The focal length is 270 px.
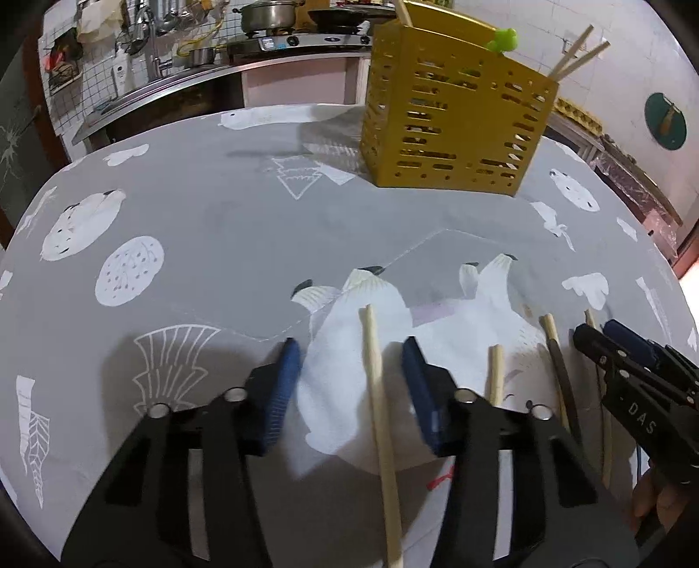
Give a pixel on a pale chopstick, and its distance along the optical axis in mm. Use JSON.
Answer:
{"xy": [380, 414], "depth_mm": 106}

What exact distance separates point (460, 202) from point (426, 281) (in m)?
0.095

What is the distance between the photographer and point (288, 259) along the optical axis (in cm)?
15.2

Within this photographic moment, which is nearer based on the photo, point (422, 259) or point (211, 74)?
point (422, 259)

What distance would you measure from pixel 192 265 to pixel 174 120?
2.992 ft

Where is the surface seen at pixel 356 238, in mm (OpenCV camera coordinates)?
(4, -25, 167)

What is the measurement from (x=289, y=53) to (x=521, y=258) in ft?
3.601

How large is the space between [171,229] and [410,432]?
0.630ft

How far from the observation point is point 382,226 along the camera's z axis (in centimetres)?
17.5

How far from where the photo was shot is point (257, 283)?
0.462ft

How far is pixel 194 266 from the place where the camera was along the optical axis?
14.3 cm

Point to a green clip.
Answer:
[504, 39]

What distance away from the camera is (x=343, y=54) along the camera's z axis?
0.867 meters

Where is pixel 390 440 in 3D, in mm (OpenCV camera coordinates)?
(17, 69, 99)

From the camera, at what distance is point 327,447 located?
0.095 meters

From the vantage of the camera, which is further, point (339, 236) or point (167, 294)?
point (339, 236)

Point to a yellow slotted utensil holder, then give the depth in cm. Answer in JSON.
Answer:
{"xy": [454, 117], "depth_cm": 16.1}

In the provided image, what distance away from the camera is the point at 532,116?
0.157 meters

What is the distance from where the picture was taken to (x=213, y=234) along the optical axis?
0.159 meters

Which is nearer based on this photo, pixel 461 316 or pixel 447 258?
pixel 461 316
